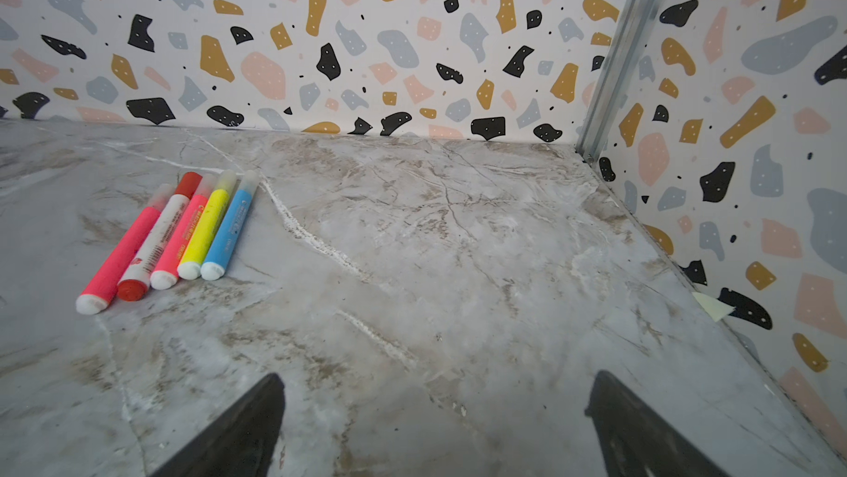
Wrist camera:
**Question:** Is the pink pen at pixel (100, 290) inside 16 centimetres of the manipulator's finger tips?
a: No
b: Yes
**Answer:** a

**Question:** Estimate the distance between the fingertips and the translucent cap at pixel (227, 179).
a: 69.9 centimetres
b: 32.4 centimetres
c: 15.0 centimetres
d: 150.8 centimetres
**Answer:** b

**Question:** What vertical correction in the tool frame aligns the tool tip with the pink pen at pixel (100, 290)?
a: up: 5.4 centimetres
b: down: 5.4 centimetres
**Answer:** b

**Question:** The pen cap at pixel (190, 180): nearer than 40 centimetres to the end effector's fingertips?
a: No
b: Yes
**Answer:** b

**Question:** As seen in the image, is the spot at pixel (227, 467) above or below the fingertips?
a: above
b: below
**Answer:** b

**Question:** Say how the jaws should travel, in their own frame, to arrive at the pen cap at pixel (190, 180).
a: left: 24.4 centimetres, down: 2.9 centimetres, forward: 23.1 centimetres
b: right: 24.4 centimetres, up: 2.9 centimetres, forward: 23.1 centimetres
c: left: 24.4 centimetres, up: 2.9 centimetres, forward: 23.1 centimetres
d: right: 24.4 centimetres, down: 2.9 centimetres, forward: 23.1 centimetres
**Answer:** a

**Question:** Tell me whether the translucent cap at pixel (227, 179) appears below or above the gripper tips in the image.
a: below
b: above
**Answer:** b

